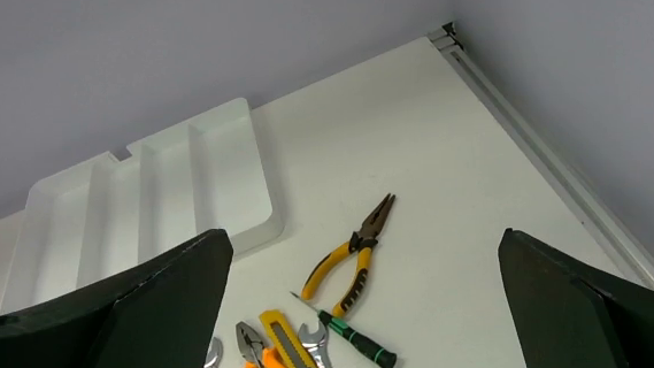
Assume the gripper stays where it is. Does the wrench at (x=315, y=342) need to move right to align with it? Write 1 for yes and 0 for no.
1
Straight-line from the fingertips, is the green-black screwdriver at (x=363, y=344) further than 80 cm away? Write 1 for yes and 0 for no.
0
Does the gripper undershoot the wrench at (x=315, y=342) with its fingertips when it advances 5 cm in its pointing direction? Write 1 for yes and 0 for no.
1
